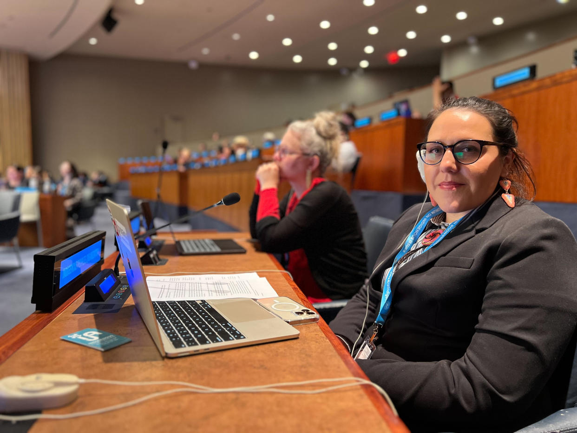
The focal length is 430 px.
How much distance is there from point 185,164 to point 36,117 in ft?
21.3

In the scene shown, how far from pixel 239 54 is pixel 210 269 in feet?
38.2

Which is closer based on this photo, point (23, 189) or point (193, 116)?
point (23, 189)

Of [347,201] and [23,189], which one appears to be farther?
[23,189]

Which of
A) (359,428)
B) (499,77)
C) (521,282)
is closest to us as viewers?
(359,428)

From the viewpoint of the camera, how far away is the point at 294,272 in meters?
1.85

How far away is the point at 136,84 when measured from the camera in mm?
13016

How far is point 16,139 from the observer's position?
11641 mm

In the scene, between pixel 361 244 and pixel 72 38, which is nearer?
pixel 361 244

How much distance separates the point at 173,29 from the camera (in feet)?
32.9

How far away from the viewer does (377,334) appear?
3.56 ft

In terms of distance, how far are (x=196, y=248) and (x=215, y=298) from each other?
0.78 meters

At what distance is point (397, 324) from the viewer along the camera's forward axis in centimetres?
102

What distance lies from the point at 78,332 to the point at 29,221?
205 inches

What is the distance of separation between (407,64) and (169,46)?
6.81 m

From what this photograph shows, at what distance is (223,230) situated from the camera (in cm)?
520

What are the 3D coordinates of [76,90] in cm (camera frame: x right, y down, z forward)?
(-626, -373, 1257)

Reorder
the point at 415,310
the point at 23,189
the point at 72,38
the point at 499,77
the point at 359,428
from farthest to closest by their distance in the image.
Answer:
the point at 72,38
the point at 23,189
the point at 499,77
the point at 415,310
the point at 359,428

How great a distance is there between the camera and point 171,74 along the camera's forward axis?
521 inches

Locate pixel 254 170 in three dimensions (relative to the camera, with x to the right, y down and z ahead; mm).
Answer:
(-336, -450, 4180)

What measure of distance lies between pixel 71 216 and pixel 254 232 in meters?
5.89

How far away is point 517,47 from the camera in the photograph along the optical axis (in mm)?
9023

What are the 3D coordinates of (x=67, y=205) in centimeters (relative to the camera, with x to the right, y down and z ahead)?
(-356, -18, 684)
